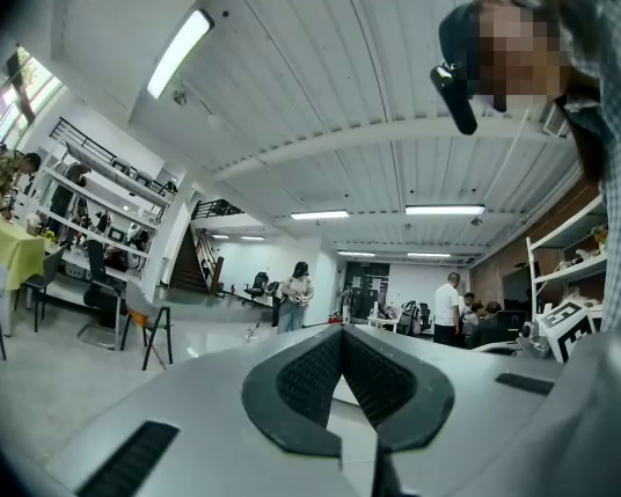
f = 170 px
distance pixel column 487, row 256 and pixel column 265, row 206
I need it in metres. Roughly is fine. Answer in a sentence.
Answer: I'd say 6.1m.
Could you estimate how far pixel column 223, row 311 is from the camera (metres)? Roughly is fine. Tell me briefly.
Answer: Around 3.8m.
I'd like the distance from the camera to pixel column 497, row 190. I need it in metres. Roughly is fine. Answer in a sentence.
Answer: The depth is 1.7m.
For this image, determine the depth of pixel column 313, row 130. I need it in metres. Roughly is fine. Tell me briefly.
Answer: Depth: 1.9m.
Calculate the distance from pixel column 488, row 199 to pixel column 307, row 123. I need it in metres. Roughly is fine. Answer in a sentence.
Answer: They're about 3.1m apart.
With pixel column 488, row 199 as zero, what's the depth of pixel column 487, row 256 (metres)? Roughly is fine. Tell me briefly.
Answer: Roughly 1.4m farther from the camera.
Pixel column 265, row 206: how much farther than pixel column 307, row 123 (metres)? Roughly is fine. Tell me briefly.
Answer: Around 2.5m, I think.
